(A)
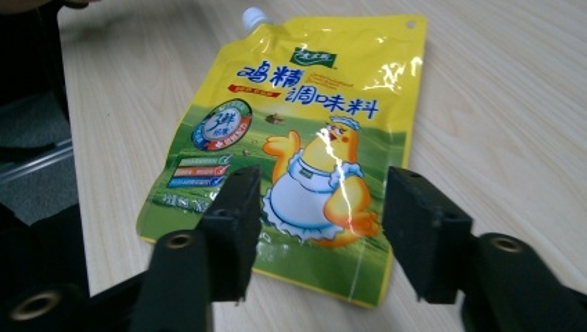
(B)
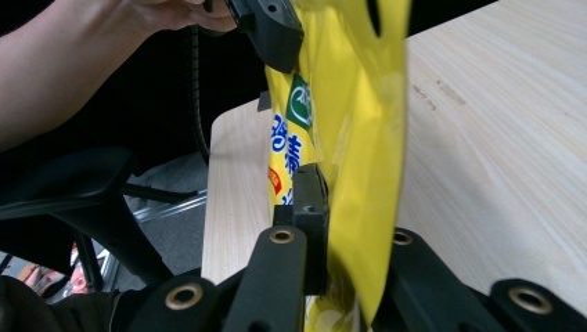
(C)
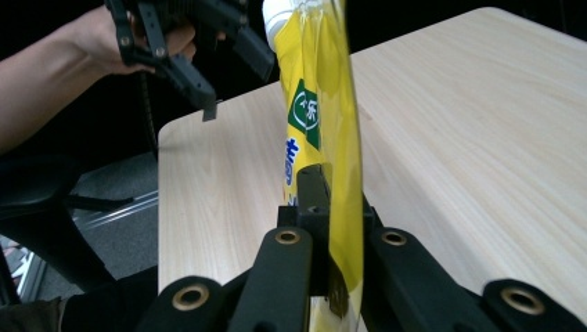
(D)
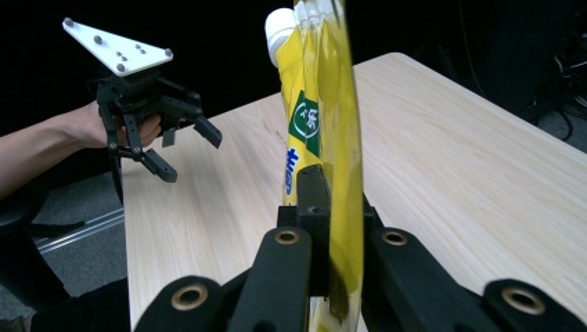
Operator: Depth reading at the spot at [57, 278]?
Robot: 56.5 centimeters.
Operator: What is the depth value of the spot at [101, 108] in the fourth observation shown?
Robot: 31.7 centimeters.
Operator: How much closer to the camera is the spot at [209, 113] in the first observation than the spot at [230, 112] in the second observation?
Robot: 24.6 centimeters.
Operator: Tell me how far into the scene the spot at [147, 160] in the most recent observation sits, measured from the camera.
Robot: 31.7 centimeters.
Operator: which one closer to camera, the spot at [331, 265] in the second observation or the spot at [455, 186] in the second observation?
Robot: The spot at [331, 265] in the second observation.
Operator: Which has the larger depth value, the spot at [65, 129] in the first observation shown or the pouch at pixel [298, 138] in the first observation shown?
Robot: The spot at [65, 129] in the first observation shown.
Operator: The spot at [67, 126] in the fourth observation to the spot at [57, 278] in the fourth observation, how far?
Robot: 37.3 centimeters.
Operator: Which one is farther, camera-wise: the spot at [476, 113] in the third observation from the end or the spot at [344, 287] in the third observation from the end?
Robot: The spot at [476, 113] in the third observation from the end.
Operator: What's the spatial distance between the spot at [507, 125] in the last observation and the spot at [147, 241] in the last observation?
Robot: 55.1 centimeters.
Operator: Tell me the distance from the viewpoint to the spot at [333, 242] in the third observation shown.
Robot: 7.3 centimeters.
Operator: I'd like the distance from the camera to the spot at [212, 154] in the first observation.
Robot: 17.6 centimeters.
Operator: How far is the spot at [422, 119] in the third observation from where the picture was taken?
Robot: 37.2 centimeters.
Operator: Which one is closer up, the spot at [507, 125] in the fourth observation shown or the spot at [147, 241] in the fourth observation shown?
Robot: The spot at [147, 241] in the fourth observation shown.
